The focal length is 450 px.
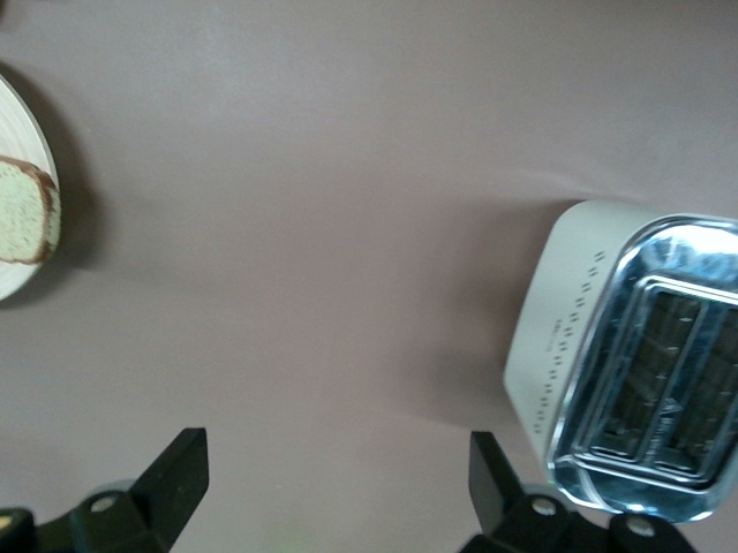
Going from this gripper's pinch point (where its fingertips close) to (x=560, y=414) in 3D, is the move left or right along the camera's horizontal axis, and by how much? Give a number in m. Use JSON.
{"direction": "right", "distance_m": 0.161}

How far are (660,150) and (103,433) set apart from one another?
74.8 centimetres

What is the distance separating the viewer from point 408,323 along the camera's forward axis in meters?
0.52

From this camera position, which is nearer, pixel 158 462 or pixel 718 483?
pixel 158 462

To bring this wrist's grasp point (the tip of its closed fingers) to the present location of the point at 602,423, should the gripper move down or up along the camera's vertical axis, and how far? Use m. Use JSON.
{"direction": "down", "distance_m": 0.054}

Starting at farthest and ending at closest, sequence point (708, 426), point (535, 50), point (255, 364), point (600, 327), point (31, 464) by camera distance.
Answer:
point (31, 464), point (255, 364), point (535, 50), point (708, 426), point (600, 327)

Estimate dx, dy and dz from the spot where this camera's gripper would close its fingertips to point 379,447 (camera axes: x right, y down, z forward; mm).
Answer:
(21, 154, 399)

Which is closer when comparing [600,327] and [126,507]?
[126,507]

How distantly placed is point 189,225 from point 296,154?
150 mm

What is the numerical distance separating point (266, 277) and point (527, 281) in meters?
0.30

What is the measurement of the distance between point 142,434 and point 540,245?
0.55 meters

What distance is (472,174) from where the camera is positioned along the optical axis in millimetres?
478

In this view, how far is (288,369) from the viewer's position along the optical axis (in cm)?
54.5

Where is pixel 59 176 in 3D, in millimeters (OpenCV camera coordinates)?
(-360, -117, 509)

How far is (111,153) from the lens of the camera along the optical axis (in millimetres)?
498

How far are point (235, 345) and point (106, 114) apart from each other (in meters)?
0.30

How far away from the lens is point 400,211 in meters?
0.49

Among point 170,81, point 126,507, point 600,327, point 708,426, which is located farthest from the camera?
point 170,81

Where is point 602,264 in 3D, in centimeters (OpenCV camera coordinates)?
(17.5, -1.1, 33.7)

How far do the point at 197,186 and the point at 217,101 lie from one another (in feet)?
0.31

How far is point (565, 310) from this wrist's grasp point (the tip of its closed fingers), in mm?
280

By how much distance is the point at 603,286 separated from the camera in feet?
1.08

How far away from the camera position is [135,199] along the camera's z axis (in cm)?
50.8

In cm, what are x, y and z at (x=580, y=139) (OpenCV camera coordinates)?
(21.8, -14.5, 46.3)

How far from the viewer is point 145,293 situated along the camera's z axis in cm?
53.4

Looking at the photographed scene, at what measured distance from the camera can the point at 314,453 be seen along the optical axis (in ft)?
1.87

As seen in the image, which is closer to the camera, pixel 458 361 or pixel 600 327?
pixel 600 327
